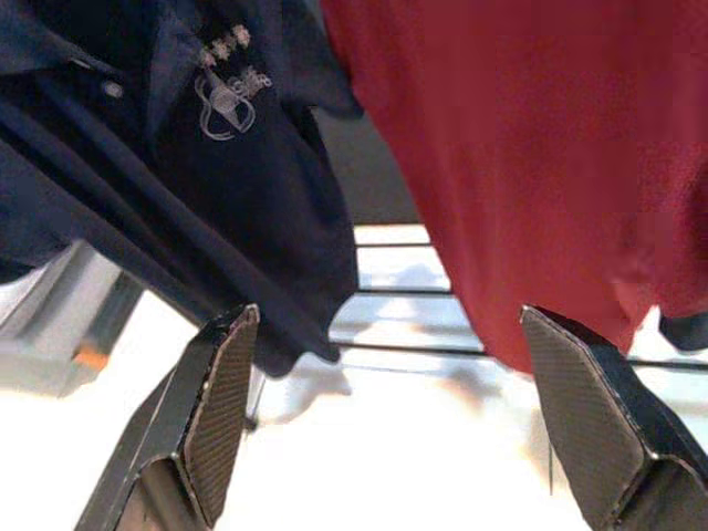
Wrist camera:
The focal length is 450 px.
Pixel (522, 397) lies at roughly 68 centimetres from the camera.
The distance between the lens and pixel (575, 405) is 9 centimetres.
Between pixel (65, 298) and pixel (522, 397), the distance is 95 centimetres.
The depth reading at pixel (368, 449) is 71 centimetres.
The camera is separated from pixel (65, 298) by 97 centimetres.
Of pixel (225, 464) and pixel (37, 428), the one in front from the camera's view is pixel (225, 464).
